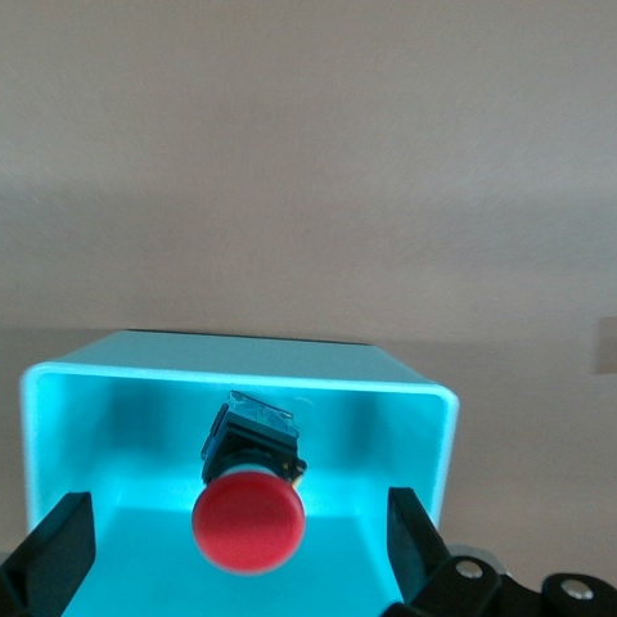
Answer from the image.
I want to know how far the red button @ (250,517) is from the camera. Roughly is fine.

I'd estimate 14 centimetres.

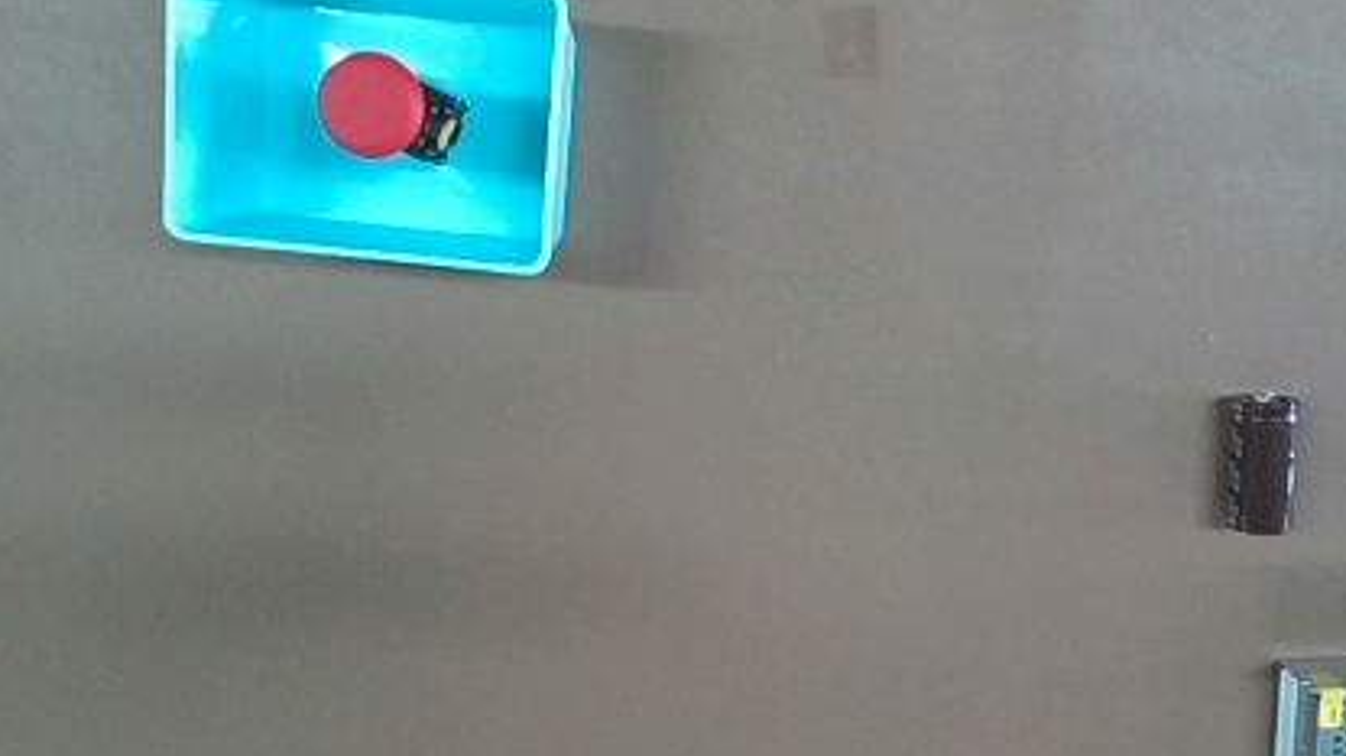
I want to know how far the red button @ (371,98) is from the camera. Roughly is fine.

I'd estimate 44 centimetres.

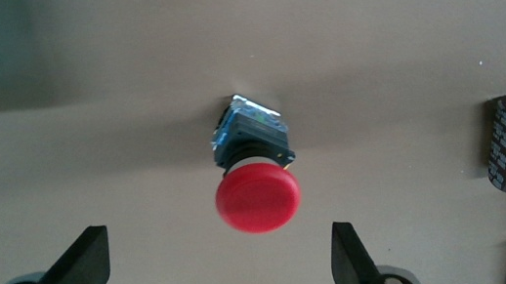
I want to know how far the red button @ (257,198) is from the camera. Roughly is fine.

I'd estimate 17 centimetres.

